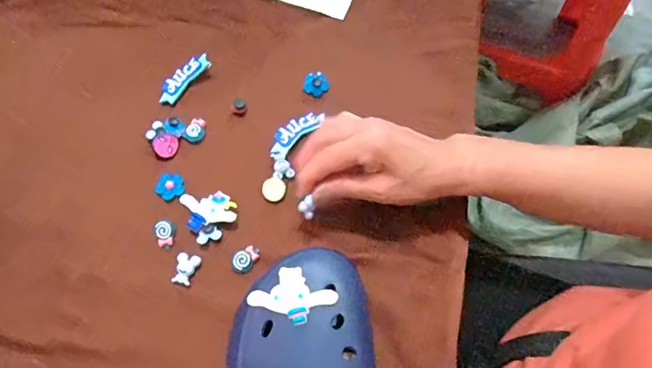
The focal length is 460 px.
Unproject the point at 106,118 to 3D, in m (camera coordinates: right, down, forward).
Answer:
(-0.217, -0.064, 0.458)

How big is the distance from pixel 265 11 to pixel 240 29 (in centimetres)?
3.9

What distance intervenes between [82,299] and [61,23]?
306 mm

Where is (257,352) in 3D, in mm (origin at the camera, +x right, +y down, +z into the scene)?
(-46, 114, 315)

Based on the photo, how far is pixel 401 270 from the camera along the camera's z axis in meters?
0.387

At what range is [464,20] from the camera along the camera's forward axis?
1.603ft

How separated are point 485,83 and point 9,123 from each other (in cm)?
90.5

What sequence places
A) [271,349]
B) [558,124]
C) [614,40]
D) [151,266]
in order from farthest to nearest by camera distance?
[614,40] → [558,124] → [151,266] → [271,349]

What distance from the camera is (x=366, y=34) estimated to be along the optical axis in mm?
496

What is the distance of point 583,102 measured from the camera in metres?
1.033

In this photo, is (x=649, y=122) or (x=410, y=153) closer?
(x=410, y=153)

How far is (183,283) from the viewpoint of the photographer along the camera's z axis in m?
0.384

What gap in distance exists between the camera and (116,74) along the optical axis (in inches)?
18.83

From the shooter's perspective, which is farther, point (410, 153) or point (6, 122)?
point (6, 122)

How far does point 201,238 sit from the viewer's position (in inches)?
15.68

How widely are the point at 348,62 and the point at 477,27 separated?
0.142m

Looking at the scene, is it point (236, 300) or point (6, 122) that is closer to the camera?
point (236, 300)

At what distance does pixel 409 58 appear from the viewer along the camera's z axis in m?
0.484

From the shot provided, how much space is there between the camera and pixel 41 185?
43.0 centimetres

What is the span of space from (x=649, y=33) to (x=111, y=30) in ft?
4.630

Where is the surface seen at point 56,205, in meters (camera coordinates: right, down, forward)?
(-0.247, 0.020, 0.424)

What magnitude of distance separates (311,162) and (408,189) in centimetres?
7.7

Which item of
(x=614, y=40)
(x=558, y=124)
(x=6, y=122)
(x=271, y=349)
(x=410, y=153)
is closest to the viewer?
(x=271, y=349)
